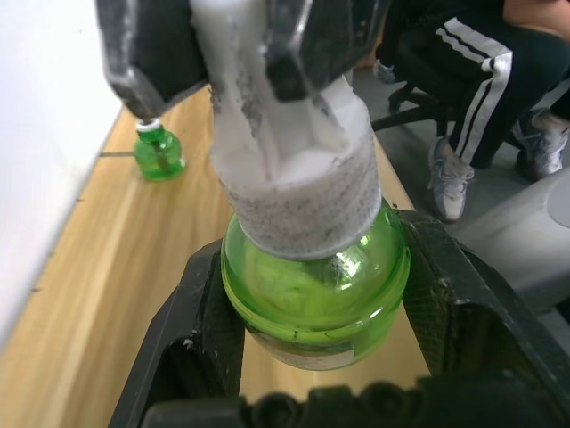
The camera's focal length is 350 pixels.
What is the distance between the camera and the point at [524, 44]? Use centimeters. 81.7 cm
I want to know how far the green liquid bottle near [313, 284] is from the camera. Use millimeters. 67 mm
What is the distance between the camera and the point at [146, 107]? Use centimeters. 5.2 cm
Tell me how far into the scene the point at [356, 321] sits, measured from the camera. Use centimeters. 6.8 cm
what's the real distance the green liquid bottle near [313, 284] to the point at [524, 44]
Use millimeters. 1024 mm
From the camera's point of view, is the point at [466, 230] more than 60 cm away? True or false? false
